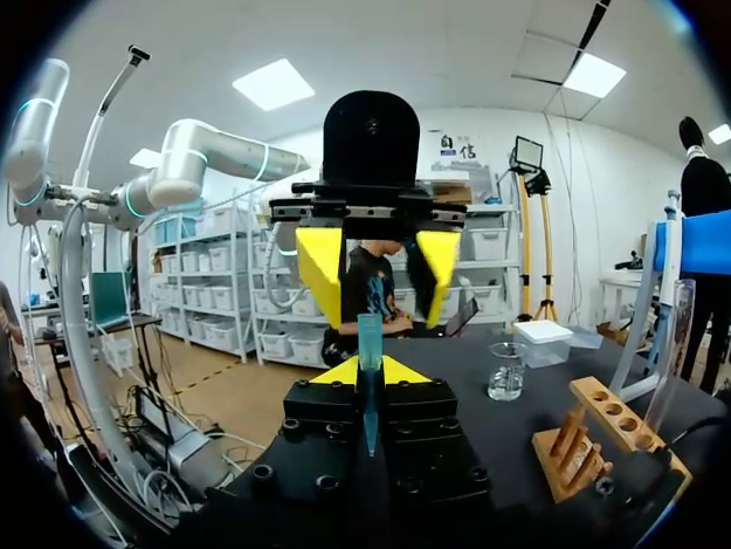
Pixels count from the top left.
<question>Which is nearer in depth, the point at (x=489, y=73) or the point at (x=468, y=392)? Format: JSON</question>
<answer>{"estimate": "point at (x=468, y=392)"}</answer>
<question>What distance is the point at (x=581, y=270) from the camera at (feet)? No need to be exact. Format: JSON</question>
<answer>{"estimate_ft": 6}</answer>
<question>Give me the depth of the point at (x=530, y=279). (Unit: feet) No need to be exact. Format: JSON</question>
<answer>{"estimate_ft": 6}</answer>
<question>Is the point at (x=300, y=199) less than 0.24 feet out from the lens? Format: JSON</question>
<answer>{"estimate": false}</answer>
